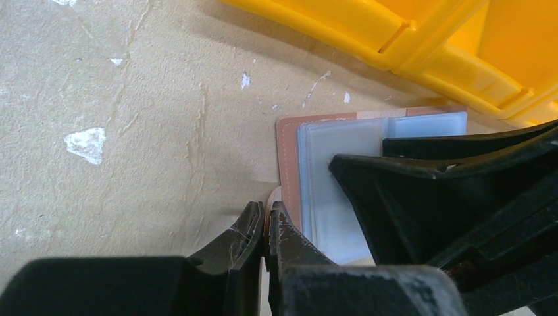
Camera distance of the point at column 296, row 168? about 17.9 centimetres
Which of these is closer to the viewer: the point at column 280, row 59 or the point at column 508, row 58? the point at column 280, row 59
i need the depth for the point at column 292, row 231 about 9.9 centimetres
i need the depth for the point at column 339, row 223 about 19.4 centimetres
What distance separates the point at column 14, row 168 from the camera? about 12.2 centimetres
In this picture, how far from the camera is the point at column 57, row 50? about 12.3 centimetres
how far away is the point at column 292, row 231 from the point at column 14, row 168 about 12.5 centimetres
